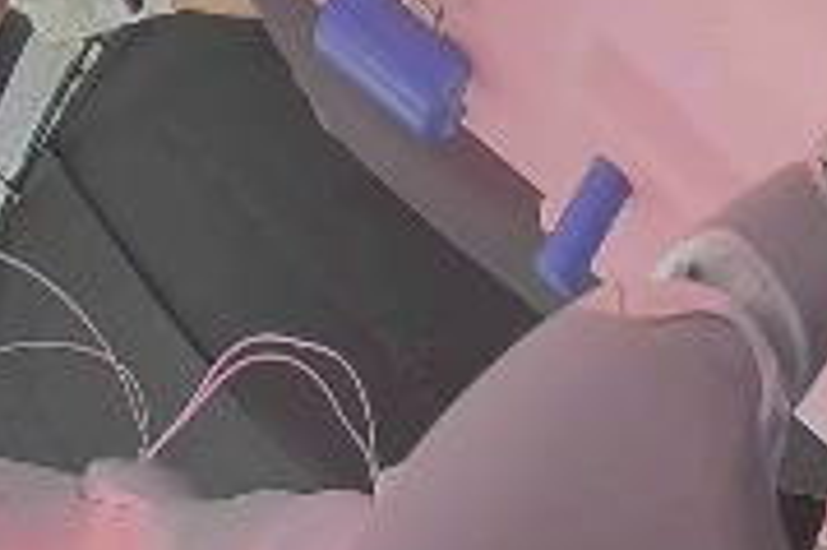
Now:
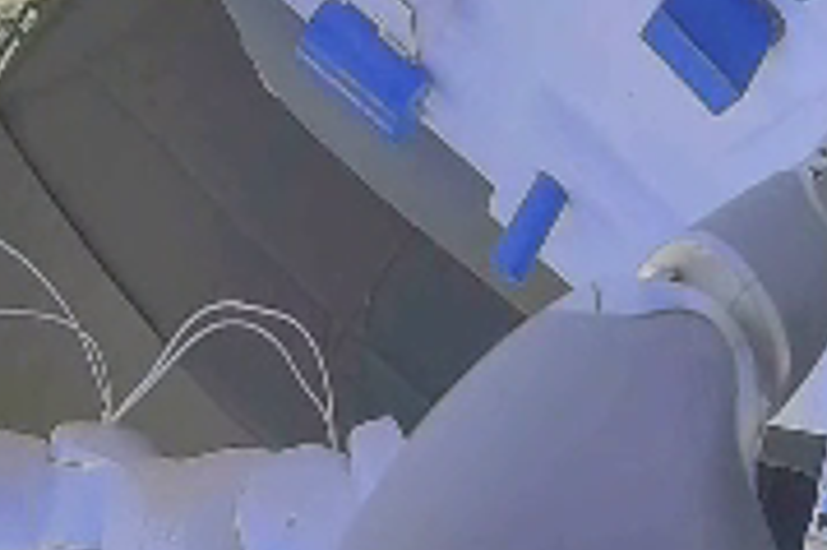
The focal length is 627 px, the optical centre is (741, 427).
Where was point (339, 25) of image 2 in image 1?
[361, 1]
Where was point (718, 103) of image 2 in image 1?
out of view
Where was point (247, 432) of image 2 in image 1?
[297, 474]
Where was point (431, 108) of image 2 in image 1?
[472, 104]
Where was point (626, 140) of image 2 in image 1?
[708, 93]
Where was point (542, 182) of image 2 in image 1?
[599, 170]
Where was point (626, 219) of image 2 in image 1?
[706, 210]
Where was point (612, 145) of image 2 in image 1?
[689, 104]
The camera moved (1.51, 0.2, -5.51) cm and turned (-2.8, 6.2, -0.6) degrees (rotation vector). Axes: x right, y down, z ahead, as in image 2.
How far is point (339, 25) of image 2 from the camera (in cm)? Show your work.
Same point in image 1: (361, 1)
Lens distortion: too large to triangulate
Depth by eye ~ 23.2 cm
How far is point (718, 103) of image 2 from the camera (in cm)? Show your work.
Same point in image 1: out of view, so can't triangulate
Depth by eye ~ 11.7 cm
